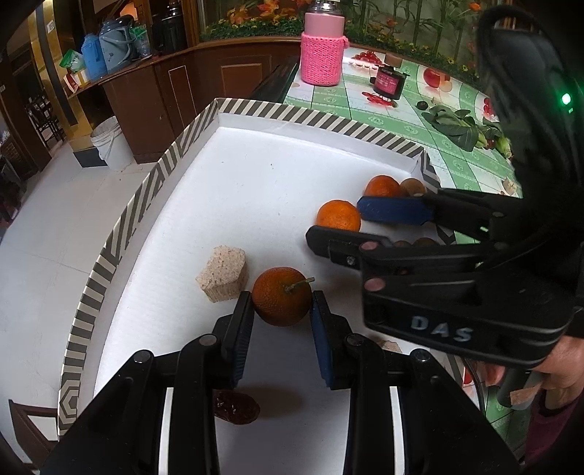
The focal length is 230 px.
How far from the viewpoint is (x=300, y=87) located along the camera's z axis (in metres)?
0.33

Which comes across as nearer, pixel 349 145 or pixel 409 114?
pixel 349 145

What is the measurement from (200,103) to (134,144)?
56.2 centimetres

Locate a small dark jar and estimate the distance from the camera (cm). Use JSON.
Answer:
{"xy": [387, 81], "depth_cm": 31.0}

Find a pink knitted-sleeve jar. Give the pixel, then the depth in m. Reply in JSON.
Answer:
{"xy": [322, 48], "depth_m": 0.271}

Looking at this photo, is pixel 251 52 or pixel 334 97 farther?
pixel 251 52

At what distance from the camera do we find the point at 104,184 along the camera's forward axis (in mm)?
1287

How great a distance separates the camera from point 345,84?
0.36 m

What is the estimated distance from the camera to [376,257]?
8.6 centimetres

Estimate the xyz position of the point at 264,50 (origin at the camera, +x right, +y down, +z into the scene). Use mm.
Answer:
(-87, -978, 856)

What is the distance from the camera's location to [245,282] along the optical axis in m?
0.14

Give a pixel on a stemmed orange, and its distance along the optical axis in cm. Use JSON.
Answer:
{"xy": [281, 300], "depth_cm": 10.4}

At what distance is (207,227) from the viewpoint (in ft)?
0.52

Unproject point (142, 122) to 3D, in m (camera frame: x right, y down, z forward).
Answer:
(-0.879, -0.741, 1.084)

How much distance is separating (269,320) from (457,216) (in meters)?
0.13

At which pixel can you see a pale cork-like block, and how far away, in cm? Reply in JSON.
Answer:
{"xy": [222, 273], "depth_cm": 12.2}

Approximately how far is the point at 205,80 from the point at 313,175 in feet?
4.25

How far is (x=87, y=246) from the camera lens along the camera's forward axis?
1.01 m

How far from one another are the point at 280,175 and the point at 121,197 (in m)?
1.49

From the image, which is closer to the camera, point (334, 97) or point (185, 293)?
point (185, 293)

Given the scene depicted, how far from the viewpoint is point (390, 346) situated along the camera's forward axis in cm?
11.0
